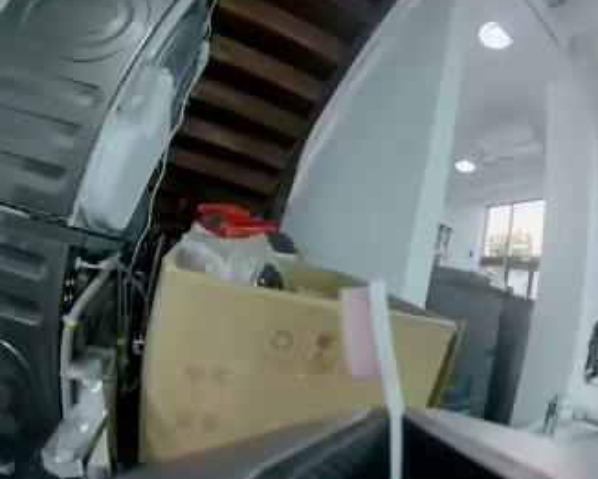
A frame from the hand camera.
Relative to the camera, the spot at pixel (186, 162) sits at a depth of 2.09 metres.
The range from the camera to the spot at pixel (239, 35) is 1.50 metres.
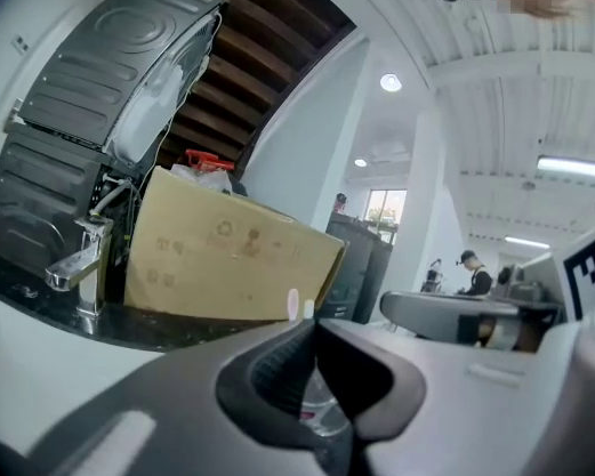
Relative to the camera, the spot at pixel (222, 319) sits at a depth of 0.39 metres.
The range from the camera to the spot at pixel (291, 95) is 1.60 metres.
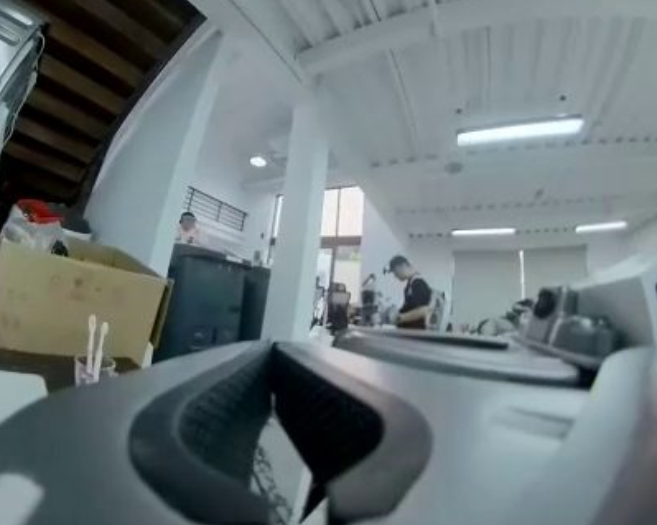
Relative to the camera, the spot at pixel (66, 216) sits at a depth of 0.91 metres.
The range from the camera to the spot at pixel (489, 269) is 5.38 metres.
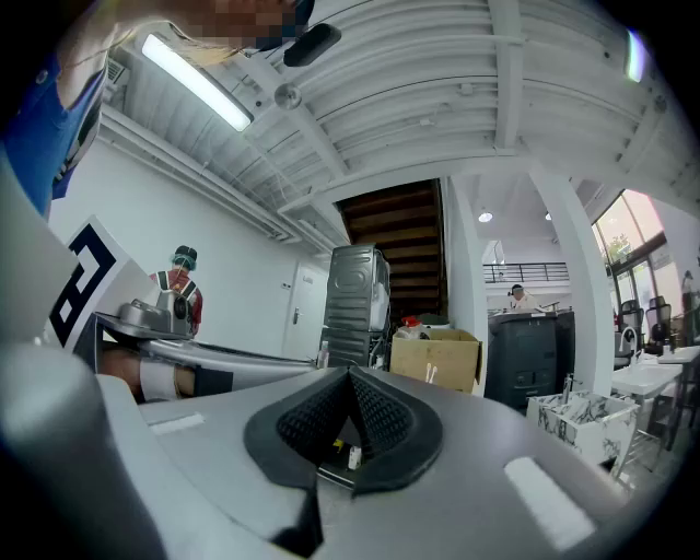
Relative to the camera, the spot at pixel (434, 151) sits at a depth of 1.23 metres.
The range from the camera to the spot at pixel (398, 311) is 3.00 metres.
